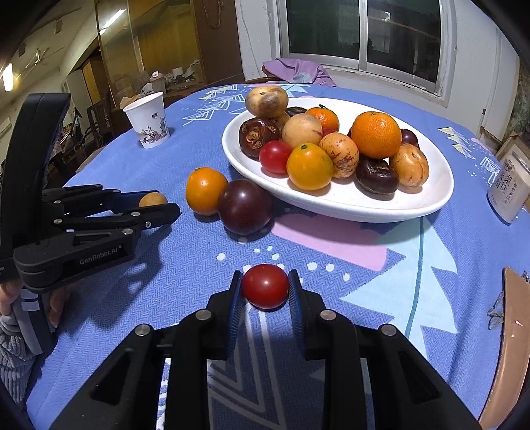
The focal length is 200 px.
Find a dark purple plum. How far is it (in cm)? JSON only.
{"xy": [245, 207], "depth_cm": 13.2}
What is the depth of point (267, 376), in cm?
9.2
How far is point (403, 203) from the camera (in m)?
0.153
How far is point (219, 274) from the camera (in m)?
0.137
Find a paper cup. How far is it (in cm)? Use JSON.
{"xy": [149, 120], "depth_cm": 25.2}
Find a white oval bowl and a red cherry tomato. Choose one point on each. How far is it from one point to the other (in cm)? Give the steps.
White oval bowl: pixel (423, 198), depth ≈ 14.8 cm
Red cherry tomato: pixel (265, 286), depth ≈ 10.5 cm
Offset across the image ≈ 15.9 cm
Depth offset = 14.8 - 10.5 = 4.3 cm
Total distance = sqrt(offset across the image^2 + depth offset^2) = sqrt(15.9^2 + 4.3^2) = 16.5 cm
